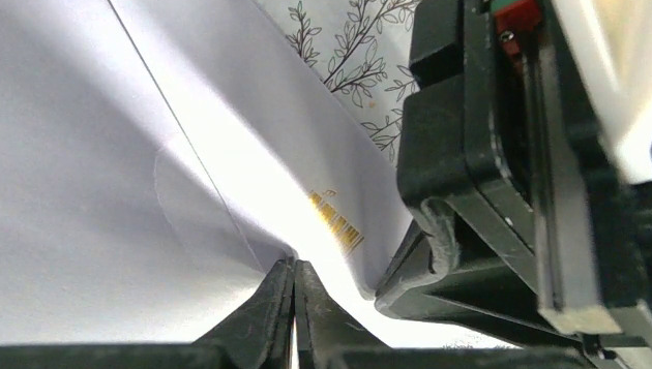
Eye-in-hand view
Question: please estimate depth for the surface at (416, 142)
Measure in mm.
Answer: 71 millimeters.

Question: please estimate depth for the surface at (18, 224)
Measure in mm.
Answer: 104 millimeters.

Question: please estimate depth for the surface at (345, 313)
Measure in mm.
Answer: 94 millimeters.

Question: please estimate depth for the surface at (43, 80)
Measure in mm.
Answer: 97 millimeters.

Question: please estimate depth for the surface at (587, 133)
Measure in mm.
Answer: 55 millimeters.

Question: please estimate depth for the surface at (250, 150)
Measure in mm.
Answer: 129 millimeters.

